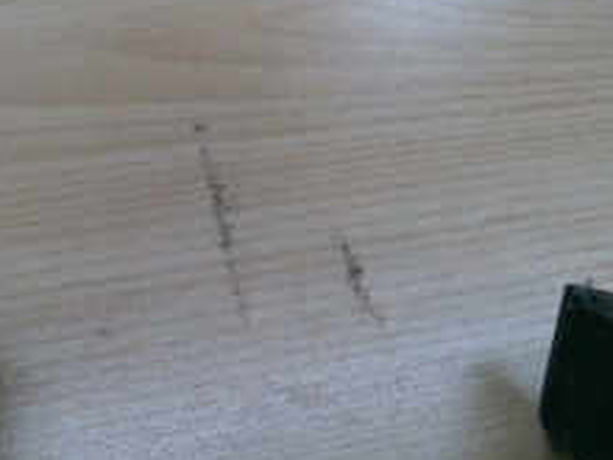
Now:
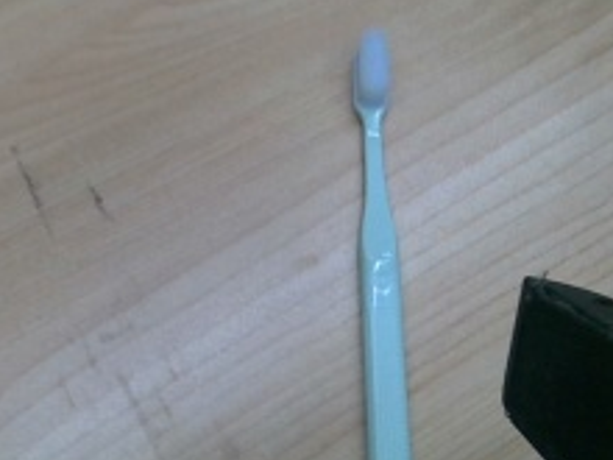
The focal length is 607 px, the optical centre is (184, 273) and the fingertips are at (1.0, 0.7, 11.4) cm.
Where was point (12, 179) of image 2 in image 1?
[183, 179]
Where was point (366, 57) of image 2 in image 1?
out of view
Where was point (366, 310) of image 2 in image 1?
out of view
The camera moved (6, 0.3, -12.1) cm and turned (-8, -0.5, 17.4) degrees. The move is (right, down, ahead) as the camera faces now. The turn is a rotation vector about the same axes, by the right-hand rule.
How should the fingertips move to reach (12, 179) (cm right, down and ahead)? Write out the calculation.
Same point in image 1: (183, 179)
Lens distortion: small
Corrected for the turn = (183, 179) rotated by (8, 0.5, -17.4) degrees = (146, 95)
Parallax in x = 146 - 12 = 134 px
Pixels from centre = 146 - 184 = -38 px
Depth = (focal length · move right - pixels from centre · move ahead) / parallax = (607 · 6 - (-38) · (-12.1)) / 134 = (3642 - 459.8) / 134 = 3182.2 / 134 = 23.7 cm
Right of the camera = (x - centre x) · depth / focal length = (12 - 184) · 23.7 / 607 = -6.7 cm
Down from the camera = (y - centre y) · depth / focal length = (179 - 273) · 23.7 / 607 = -3.7 cm
Offset = (right, down, depth) - fingertips = (-6.7, -3.7, 23.7) - (1.0, 0.7, 11.4) = (-7.7, -4.4, 12.3) cm
Would closing now pinch that exact spot? no
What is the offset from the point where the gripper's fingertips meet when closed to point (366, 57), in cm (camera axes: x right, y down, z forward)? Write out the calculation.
Same point in image 1: out of view, so can't triangulate
Estimated depth ≈ 21.7 cm
Right of the camera = (x - centre x) · depth / focal length = (366 - 184) · 21.7 / 607 = 6.5 cm
Down from the camera = (y - centre y) · depth / focal length = (57 - 273) · 21.7 / 607 = -7.7 cm
Offset = (right, down, depth) - fingertips = (6.5, -7.7, 21.7) - (1.0, 0.7, 11.4) = (5.5, -8.4, 10.3) cm
Would closing now pinch that exact spot? no
